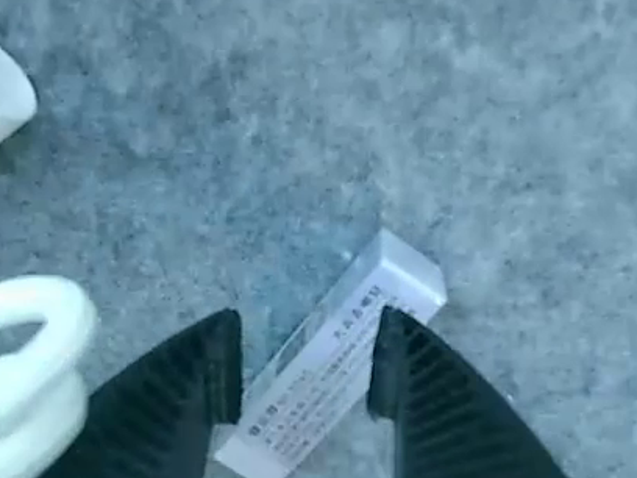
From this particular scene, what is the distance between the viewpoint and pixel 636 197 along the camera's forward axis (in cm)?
14.0

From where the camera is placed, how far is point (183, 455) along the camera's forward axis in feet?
0.322

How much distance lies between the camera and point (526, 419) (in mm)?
161

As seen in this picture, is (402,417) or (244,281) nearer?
(402,417)

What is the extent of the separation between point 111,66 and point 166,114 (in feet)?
0.047

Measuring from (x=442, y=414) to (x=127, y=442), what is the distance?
0.044 m

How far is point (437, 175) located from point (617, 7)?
0.144ft

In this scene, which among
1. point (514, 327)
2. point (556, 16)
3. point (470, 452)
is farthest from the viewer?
point (514, 327)

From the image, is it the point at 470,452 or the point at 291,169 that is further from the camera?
the point at 291,169

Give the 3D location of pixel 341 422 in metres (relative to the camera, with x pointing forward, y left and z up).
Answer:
(0.164, -0.005, -0.042)

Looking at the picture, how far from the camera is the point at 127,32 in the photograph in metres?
0.135

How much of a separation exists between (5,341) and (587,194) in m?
0.132

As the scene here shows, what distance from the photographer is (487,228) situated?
5.69 inches

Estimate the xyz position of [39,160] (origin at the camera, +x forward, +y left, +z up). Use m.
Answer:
(0.146, 0.059, 0.017)

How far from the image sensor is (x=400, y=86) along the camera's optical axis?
0.135 m

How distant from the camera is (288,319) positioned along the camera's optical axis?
156 mm

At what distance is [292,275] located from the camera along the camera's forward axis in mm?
152
